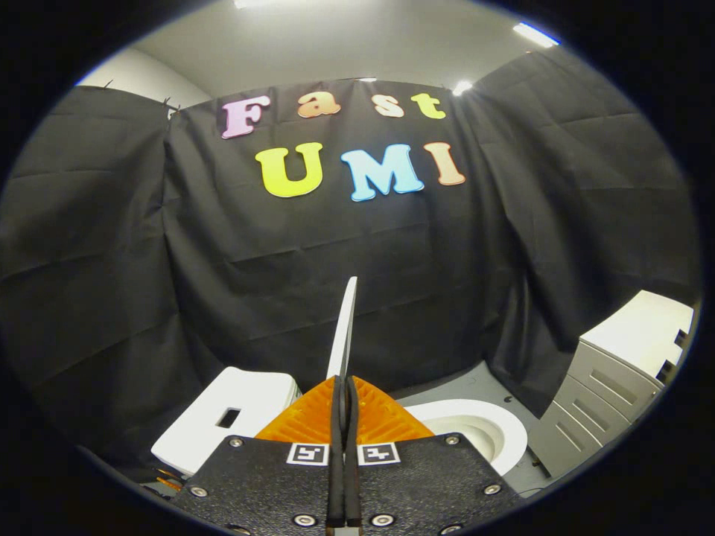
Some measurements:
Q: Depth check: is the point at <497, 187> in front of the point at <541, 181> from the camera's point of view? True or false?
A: false
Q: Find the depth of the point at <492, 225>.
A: 119.2 centimetres
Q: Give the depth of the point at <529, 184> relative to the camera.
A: 94.8 centimetres
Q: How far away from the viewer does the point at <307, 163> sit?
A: 106.7 centimetres
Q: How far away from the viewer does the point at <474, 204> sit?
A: 121.6 centimetres
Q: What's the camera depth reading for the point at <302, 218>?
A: 107.1 centimetres
